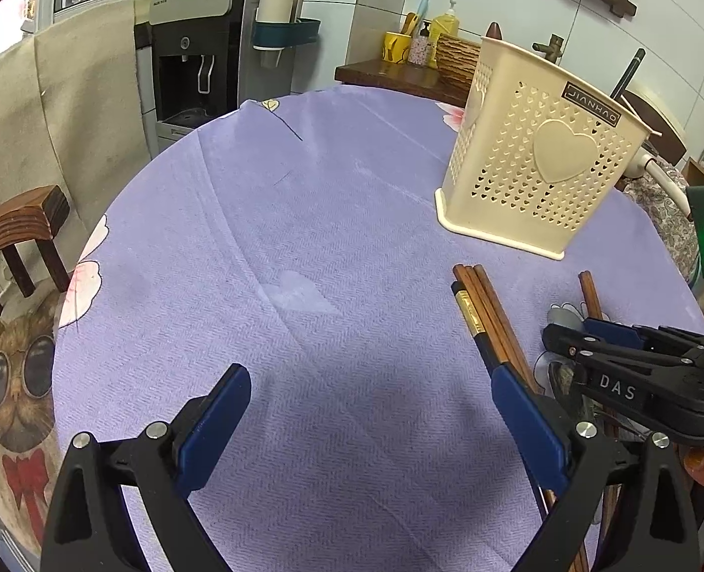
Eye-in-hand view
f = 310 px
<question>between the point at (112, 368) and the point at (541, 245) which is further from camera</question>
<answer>The point at (541, 245)</answer>
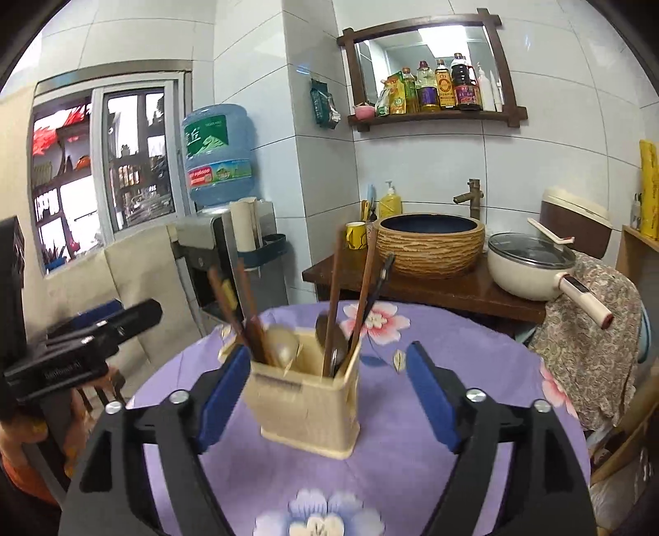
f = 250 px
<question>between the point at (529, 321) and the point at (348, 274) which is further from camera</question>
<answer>The point at (348, 274)</answer>
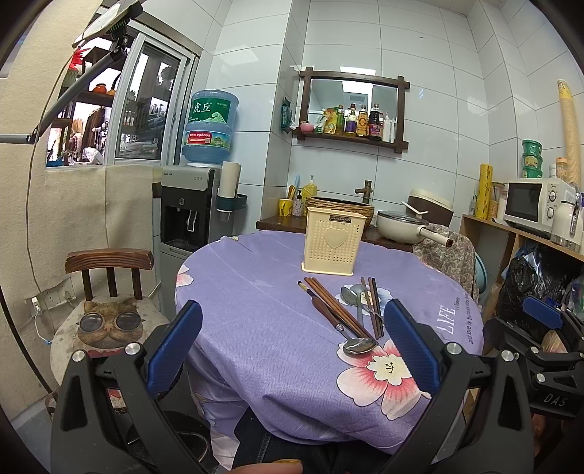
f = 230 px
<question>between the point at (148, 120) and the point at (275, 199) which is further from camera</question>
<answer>The point at (275, 199)</answer>
